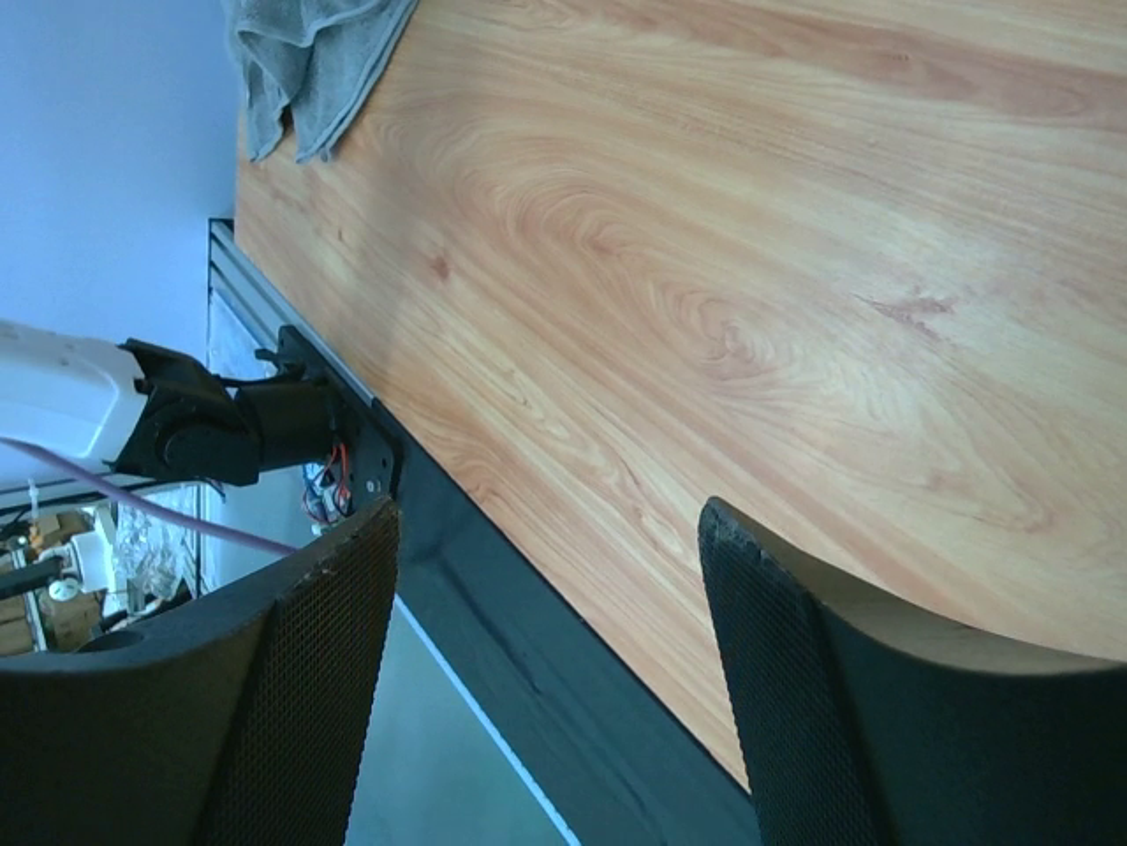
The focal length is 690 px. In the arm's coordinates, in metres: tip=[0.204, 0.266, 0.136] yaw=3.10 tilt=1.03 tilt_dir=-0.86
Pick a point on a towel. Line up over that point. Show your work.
Towel: pixel (310, 57)
Going straight down, the gripper lands at: (831, 432)
Error right in the picture ≈ -0.366 m
Error up in the picture ≈ 0.201 m
Picture right, in the arm's axes = (cos(yaw), sin(yaw)) = (cos(3.10), sin(3.10)) = (-0.999, 0.042)
Picture up, in the arm's axes = (-sin(yaw), cos(yaw)) = (-0.042, -0.999)
Move = error right · picture right + error up · picture up = -0.366 · (-0.999, 0.042) + 0.201 · (-0.042, -0.999) = (0.357, -0.216) m
New position = tip + move = (0.204, 0.266) + (0.357, -0.216) = (0.561, 0.050) m
Distance to move = √(0.357² + (-0.216)²) = 0.417 m
Lined up before moving (within 0.02 m)? 0.417 ≥ 0.02, so no
